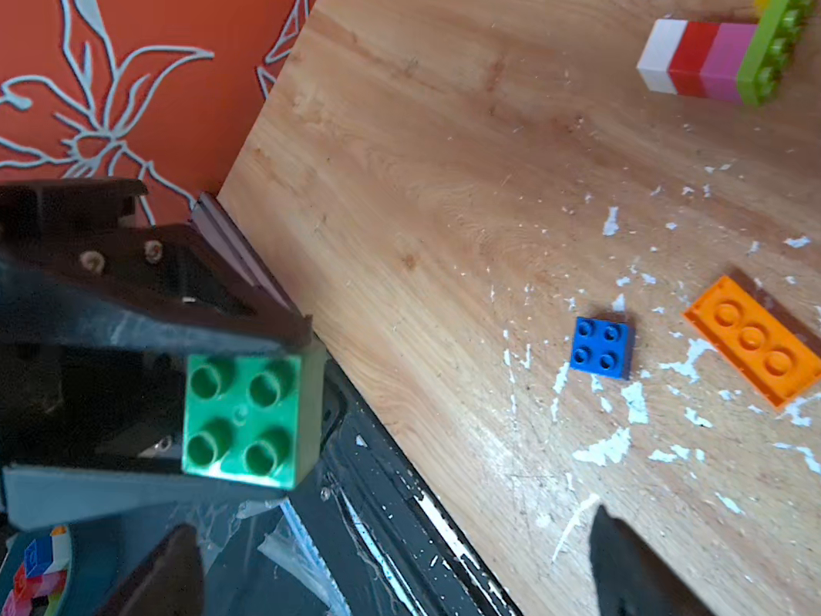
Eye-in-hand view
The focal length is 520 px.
Is the pixel column number of the lego @ [733, 321] higher than that of the image's centre column?
Answer: yes
With a depth crop keeping only points farther than some threshold, which of the lego @ [733, 321] or the green brick @ [250, 398] could be kept while the other is removed?
Answer: the lego
If this photo were flipped vertically, top to bottom, would the green brick @ [250, 398] be on the left or right side of the lego @ [733, 321]?
Answer: left
If the camera were focused on the green brick @ [250, 398], would switching to the lego @ [733, 321] mean focusing nearer?
Answer: no
